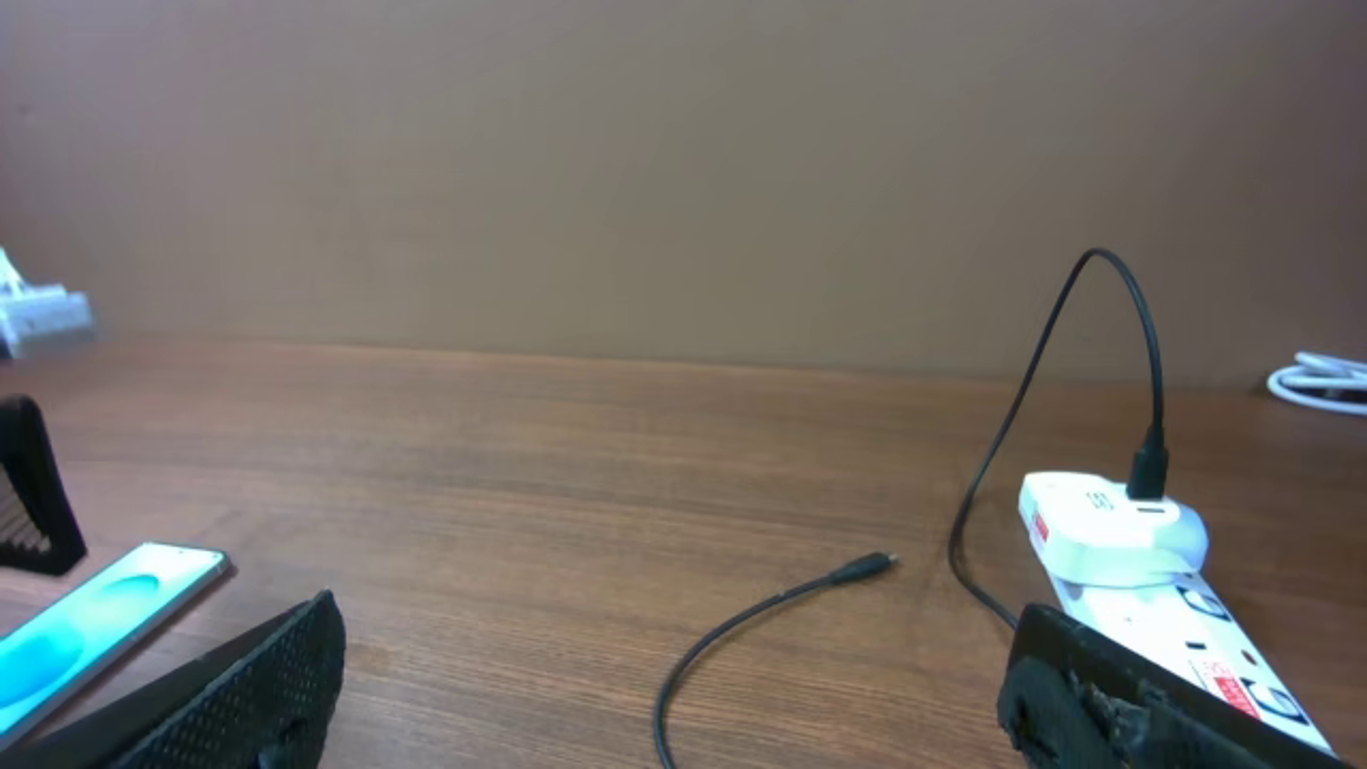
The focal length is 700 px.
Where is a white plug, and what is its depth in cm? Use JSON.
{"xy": [1113, 541], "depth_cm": 31.2}
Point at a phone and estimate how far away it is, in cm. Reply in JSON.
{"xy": [73, 639], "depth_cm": 34.9}
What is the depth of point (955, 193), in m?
0.541
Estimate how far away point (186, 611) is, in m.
0.374
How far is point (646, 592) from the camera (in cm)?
37.3
